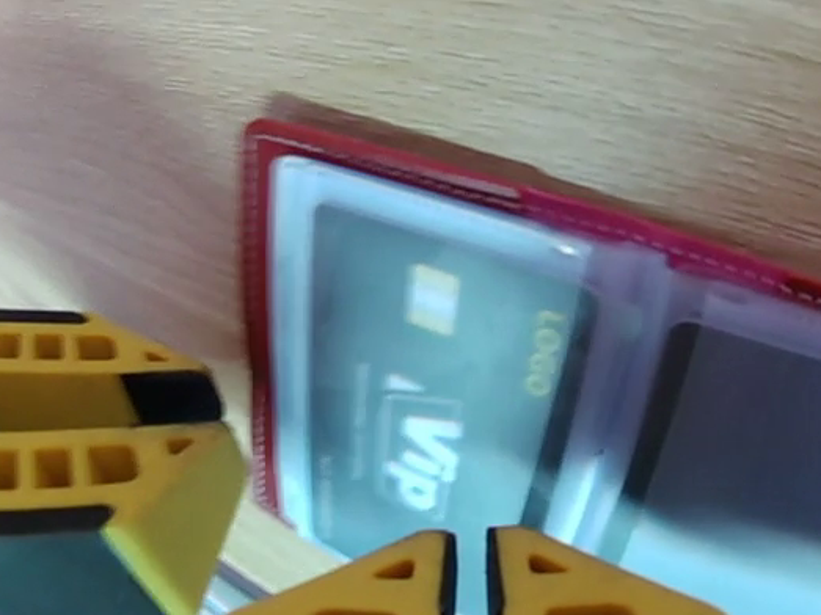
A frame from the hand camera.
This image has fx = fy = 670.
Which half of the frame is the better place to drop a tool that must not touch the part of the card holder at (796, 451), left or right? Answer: left
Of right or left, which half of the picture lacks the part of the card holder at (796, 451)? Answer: left
